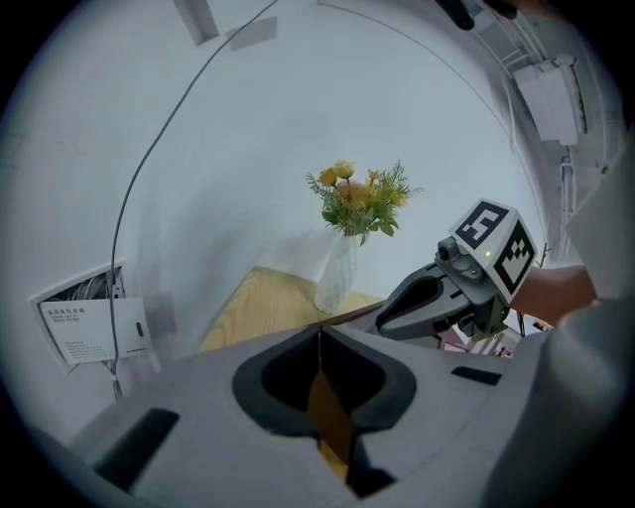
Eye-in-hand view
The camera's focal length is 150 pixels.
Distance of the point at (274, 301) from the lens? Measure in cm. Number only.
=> 30.0
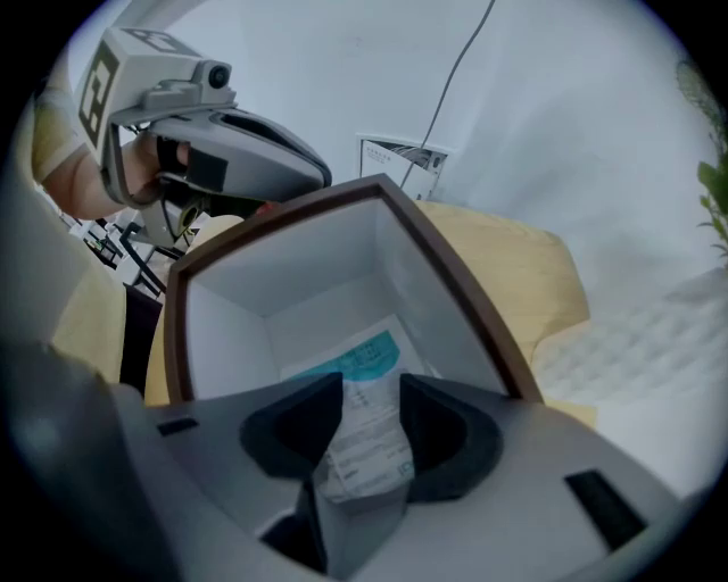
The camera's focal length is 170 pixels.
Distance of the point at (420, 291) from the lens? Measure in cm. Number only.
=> 8.9
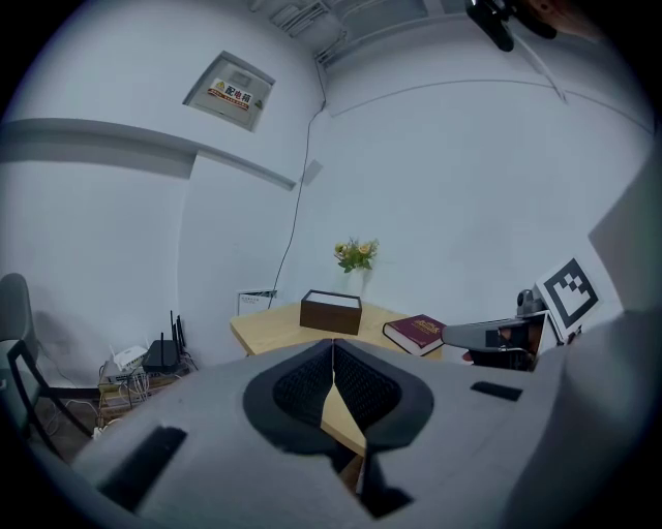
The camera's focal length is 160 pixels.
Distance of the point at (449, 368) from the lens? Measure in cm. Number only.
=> 5.4
